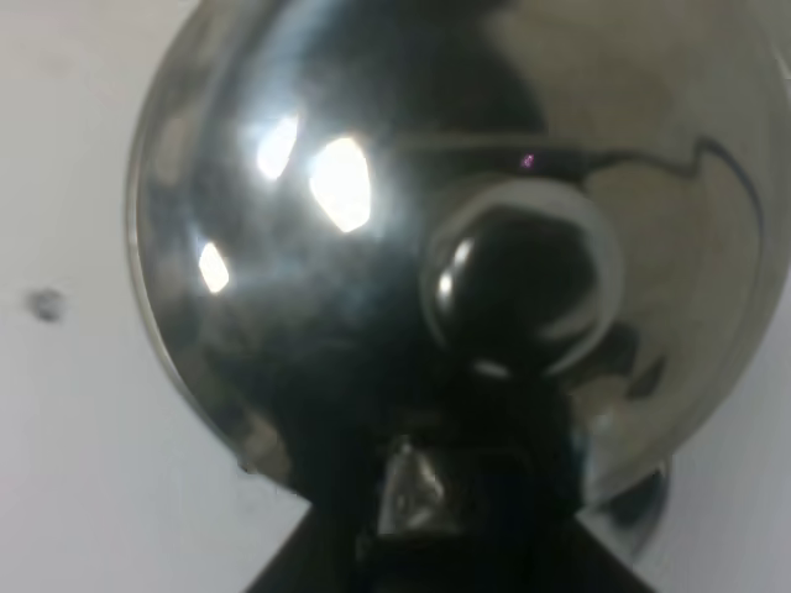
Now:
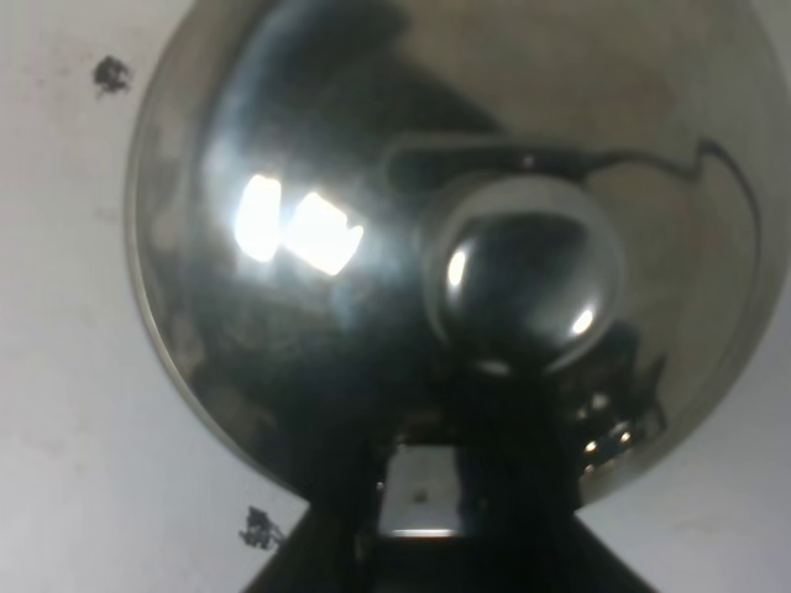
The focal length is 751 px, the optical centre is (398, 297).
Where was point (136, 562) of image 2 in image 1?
out of view
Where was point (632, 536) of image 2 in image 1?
out of view
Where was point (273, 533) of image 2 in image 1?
out of view
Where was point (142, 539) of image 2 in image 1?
out of view
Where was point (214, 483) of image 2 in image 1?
out of view
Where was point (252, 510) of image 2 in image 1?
out of view
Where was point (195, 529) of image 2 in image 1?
out of view
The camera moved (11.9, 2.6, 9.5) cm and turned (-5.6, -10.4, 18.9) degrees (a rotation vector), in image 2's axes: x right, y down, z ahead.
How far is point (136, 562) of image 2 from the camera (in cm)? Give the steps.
Match in image 1: out of view, so can't triangulate
Depth ≈ 17.1 cm
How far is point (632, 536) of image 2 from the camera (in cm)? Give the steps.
Match in image 1: out of view, so can't triangulate
Depth ≈ 18.5 cm
